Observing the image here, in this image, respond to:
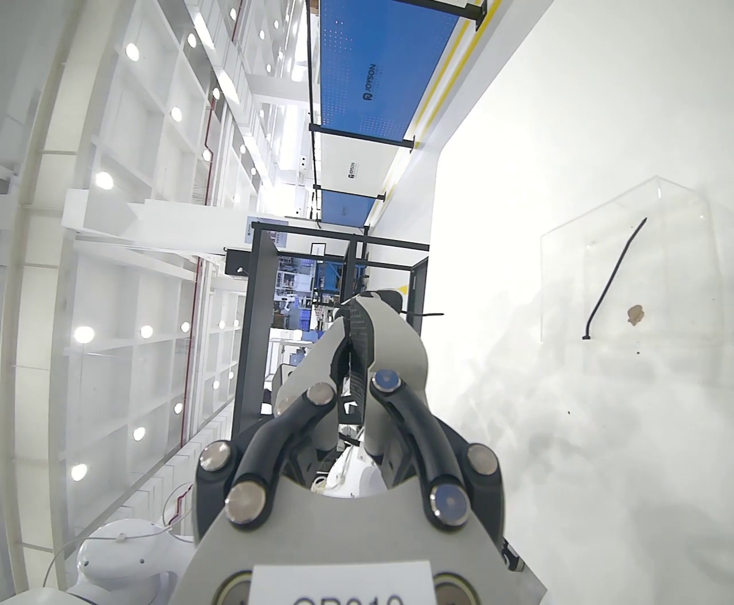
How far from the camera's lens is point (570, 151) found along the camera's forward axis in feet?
0.80

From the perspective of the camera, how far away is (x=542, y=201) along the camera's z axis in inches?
10.97

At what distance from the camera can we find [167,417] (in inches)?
173.37

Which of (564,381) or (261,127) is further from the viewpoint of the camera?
(261,127)

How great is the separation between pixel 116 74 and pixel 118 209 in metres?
1.50

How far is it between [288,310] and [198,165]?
112.12 inches

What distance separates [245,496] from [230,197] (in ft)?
18.63

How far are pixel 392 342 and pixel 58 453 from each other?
4.18m

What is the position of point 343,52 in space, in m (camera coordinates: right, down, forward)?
(-0.103, -1.860, 1.812)

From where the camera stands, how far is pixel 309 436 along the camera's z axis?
0.08 metres

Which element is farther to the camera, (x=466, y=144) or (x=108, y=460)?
(x=108, y=460)

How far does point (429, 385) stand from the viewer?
1.734 feet

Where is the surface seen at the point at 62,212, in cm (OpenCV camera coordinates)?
(-273.6, -93.3, 233.8)

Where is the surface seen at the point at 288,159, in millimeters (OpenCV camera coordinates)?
(-1354, -2918, 5149)

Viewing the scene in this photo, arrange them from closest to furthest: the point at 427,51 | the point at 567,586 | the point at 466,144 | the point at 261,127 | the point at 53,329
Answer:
1. the point at 567,586
2. the point at 466,144
3. the point at 427,51
4. the point at 53,329
5. the point at 261,127

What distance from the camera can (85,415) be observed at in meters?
2.96

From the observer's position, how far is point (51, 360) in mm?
2463

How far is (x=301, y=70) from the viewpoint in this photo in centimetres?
452.5

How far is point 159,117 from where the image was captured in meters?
3.28

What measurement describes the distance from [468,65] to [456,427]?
7.752 ft

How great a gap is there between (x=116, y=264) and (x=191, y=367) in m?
2.17

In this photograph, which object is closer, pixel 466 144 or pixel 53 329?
pixel 466 144

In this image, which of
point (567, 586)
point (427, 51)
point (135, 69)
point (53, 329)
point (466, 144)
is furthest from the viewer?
point (135, 69)
